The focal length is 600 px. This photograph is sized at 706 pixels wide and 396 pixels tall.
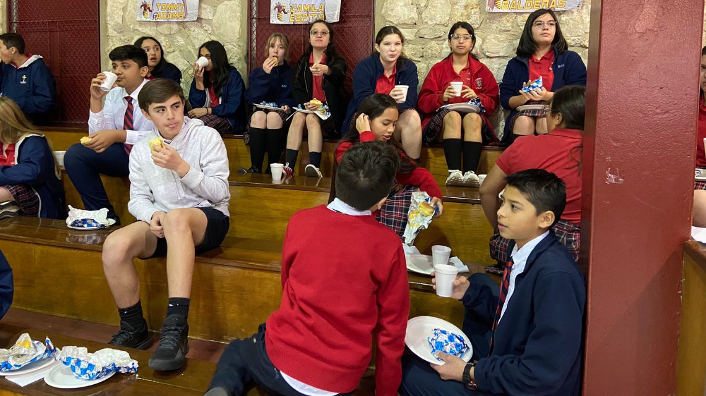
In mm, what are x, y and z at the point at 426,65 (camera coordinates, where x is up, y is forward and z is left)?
(990, 4480, -550)

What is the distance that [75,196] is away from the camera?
375 cm

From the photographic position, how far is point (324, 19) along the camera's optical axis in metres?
4.72

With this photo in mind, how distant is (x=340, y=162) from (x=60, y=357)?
3.66 ft

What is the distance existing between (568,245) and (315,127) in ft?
7.14

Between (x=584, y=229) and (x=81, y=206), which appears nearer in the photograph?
(x=584, y=229)

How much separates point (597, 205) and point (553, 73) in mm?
2521

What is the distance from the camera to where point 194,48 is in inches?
200

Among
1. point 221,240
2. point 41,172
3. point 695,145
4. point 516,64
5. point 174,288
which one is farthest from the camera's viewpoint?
point 516,64

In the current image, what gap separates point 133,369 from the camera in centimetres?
194

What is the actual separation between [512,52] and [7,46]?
163 inches

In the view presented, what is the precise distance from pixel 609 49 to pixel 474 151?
201 cm

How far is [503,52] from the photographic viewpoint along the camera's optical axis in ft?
14.1

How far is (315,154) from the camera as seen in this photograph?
389 centimetres

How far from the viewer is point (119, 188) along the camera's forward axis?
3541 mm

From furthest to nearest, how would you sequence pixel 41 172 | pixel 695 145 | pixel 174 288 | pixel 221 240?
pixel 41 172
pixel 221 240
pixel 174 288
pixel 695 145

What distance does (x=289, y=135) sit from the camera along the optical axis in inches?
156

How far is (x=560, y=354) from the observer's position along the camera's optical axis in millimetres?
1523

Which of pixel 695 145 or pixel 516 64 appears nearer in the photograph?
pixel 695 145

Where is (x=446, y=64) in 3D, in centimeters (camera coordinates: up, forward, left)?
(92, 412, -65)

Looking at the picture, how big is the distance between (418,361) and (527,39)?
2779mm

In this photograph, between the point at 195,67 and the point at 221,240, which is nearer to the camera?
the point at 221,240

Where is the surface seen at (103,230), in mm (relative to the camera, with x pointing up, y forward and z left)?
(-161, 2969, 1240)
